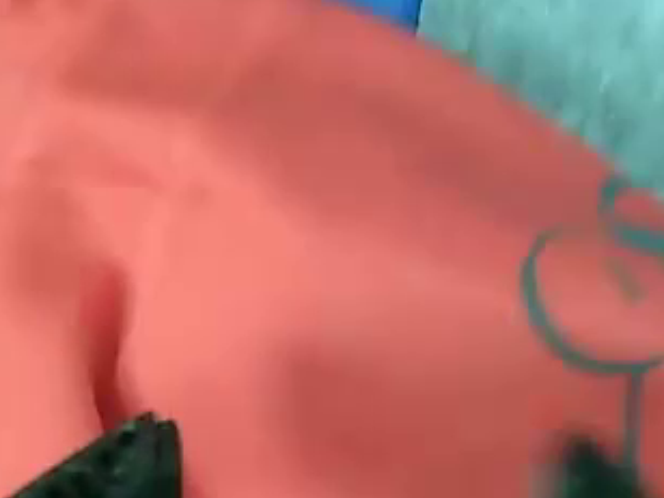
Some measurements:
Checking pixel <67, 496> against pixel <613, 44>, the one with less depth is pixel <67, 496>.
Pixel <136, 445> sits 12.4 cm from the camera.
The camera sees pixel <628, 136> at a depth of 22.5 cm.
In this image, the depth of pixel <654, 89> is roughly 22.6 cm.
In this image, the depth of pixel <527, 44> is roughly 22.9 cm.
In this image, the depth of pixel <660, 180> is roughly 22.4 cm.
